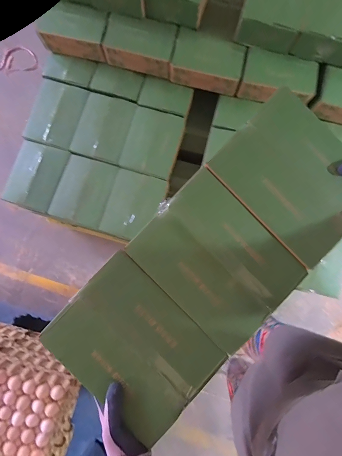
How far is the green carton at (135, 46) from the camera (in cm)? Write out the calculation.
Endpoints: (104, 37), (171, 52)
Real size: about 27.2 cm
Apparent size = sqrt((171 - 104)^2 + (52 - 37)^2) = 69 px
Focal length: about 250 px
Depth = focal length * real size / apparent size = 250 * 27.2 / 69 = 98.6 cm
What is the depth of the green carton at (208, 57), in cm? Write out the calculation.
Endpoints: (173, 53), (241, 72)
Real size: about 27.2 cm
Apparent size = sqrt((241 - 173)^2 + (72 - 53)^2) = 71 px
Depth = focal length * real size / apparent size = 250 * 27.2 / 71 = 95.8 cm
